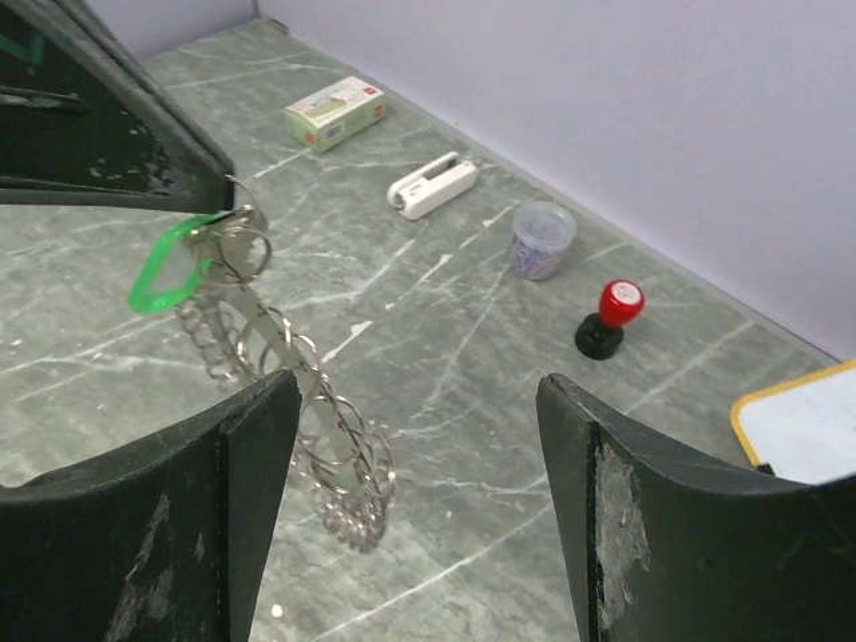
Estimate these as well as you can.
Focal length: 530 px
- If the red-capped knob were slid sideways to the nearer side edge of the photo, which edge would it reach, left or right?
- Right
- Suppose someone pokes the red-capped knob so it slides left in the picture; does it go toward the centre or away from the centre of the frame?
- Toward the centre
